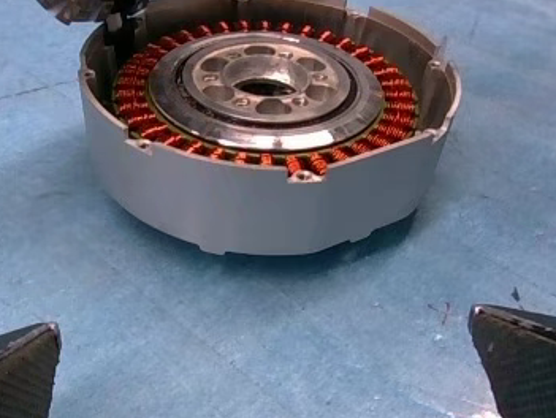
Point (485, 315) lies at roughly 10.0 centimeters from the camera.
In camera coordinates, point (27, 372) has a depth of 8.7 centimeters.
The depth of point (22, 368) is 8.4 centimeters.
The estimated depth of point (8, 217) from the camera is 14.9 centimeters.
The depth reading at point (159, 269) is 14.1 centimeters.
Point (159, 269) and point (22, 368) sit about 5.8 centimeters from each other.
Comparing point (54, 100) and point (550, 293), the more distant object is point (54, 100).
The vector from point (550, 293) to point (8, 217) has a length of 13.0 centimeters.
